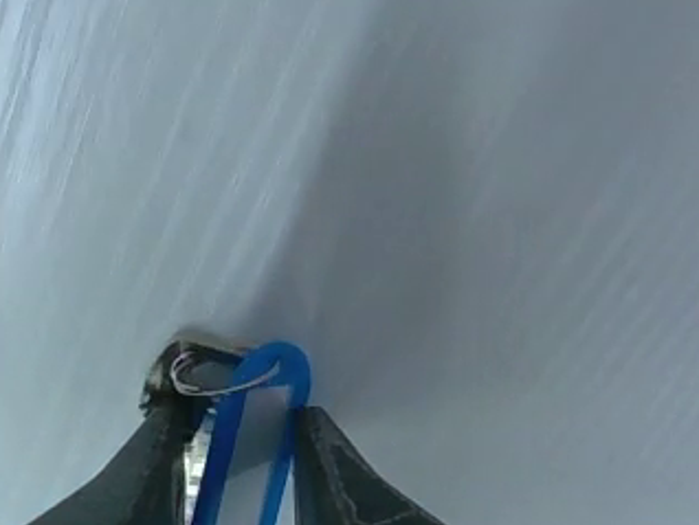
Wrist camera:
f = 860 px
the point at (427, 361) depth from viewpoint	0.15 m
the point at (286, 255) distance from lens	0.14 m
est. distance the point at (552, 106) to the point at (115, 218)	0.07 m
